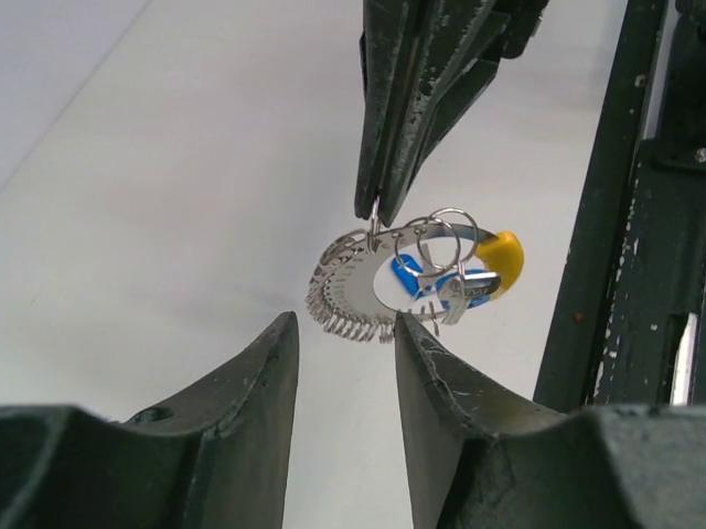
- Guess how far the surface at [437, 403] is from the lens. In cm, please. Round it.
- 8 centimetres
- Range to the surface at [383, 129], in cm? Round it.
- 14 centimetres
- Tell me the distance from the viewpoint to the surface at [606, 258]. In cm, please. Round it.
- 40 centimetres
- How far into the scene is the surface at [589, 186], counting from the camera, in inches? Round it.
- 17 inches
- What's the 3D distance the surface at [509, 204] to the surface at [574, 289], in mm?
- 98 millimetres
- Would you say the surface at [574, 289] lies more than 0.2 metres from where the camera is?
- yes
